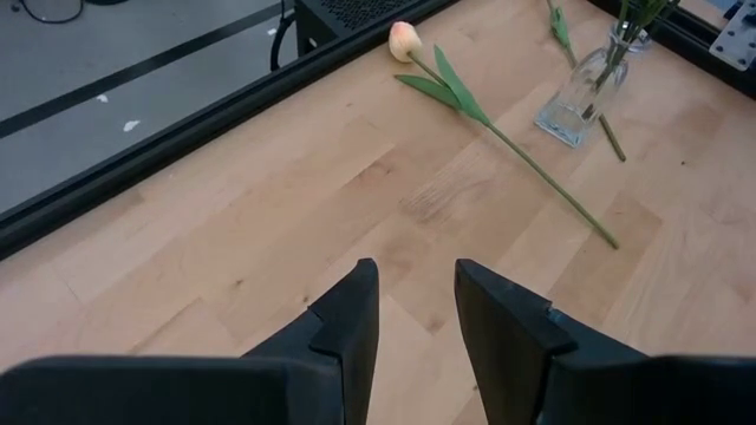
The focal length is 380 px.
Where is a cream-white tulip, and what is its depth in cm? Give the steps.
Pixel: (405, 43)
Endpoints: (389, 41), (421, 41)
Apparent size = 421 - 389 = 32 px
Actual size: about 3.5 cm
Distance from the camera = focal length * actual size / apparent size = 380 * 3.5 / 32 = 41.6 cm
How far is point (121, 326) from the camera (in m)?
0.263
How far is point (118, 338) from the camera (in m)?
0.259
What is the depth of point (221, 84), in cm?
155.9
